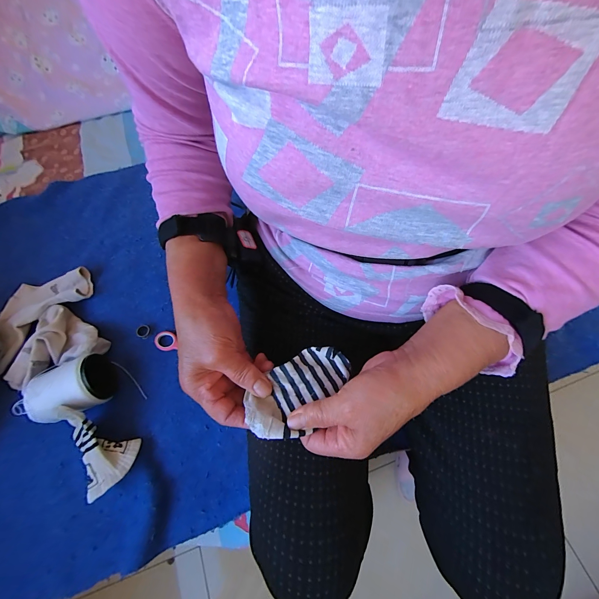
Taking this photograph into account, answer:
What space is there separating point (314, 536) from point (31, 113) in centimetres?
103.1

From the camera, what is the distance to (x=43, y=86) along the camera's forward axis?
2.238 ft

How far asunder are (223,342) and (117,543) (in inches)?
14.32

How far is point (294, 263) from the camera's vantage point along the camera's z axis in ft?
1.067

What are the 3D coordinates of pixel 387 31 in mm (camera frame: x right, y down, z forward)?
(40, -123, 131)

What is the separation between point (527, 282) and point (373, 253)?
0.123 metres

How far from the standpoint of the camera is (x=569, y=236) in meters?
0.223

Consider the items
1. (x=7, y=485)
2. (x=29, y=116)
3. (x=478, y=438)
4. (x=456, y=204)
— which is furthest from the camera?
(x=29, y=116)

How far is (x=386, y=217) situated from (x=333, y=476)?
0.247 metres

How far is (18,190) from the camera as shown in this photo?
2.011 ft

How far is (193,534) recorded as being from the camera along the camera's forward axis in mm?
390

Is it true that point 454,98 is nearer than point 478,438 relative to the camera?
Yes

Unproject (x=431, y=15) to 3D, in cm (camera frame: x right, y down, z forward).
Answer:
(5.8, -12.4, 12.4)

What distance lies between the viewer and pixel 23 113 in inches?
26.92

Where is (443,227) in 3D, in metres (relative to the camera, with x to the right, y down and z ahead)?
(0.102, -0.051, 0.202)

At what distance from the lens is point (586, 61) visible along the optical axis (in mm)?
125

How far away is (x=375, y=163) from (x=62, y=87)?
0.904 m

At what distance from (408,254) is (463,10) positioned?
0.501ft

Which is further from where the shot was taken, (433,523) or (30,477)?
(30,477)

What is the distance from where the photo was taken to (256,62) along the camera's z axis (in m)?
0.154

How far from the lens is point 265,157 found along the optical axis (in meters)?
0.195

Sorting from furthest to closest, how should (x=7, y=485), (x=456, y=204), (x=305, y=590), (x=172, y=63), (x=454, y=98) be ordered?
(x=7, y=485) → (x=305, y=590) → (x=172, y=63) → (x=456, y=204) → (x=454, y=98)

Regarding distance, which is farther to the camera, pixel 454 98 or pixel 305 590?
pixel 305 590
